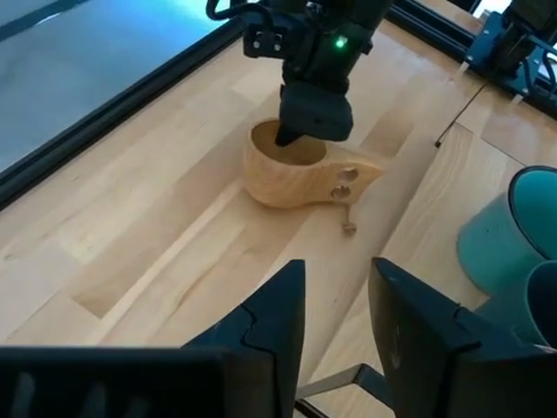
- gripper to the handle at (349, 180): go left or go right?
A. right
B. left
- A.
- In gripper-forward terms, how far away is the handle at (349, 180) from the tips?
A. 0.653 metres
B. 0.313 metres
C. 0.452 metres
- B.
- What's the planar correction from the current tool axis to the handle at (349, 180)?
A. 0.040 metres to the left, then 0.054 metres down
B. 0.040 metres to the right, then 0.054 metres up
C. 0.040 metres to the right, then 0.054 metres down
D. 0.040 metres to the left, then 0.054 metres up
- C.
